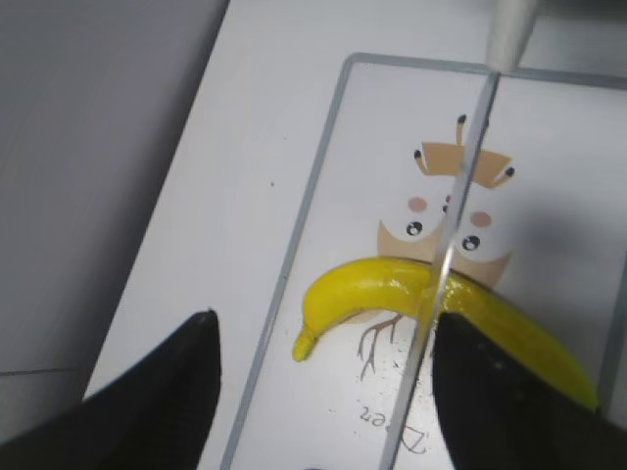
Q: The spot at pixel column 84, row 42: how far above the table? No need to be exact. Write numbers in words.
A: nine centimetres
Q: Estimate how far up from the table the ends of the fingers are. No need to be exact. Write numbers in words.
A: twenty-one centimetres
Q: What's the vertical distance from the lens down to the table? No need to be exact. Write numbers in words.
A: thirty-three centimetres
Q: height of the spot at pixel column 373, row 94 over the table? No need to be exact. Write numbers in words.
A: zero centimetres
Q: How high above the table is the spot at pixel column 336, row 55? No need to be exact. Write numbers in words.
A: zero centimetres
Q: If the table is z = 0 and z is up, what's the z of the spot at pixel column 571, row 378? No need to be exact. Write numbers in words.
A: three centimetres
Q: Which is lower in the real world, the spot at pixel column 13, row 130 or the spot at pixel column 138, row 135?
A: the spot at pixel column 138, row 135
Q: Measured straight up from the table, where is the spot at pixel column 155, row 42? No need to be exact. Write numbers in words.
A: four centimetres
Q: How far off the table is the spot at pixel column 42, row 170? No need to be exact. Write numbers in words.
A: nine centimetres
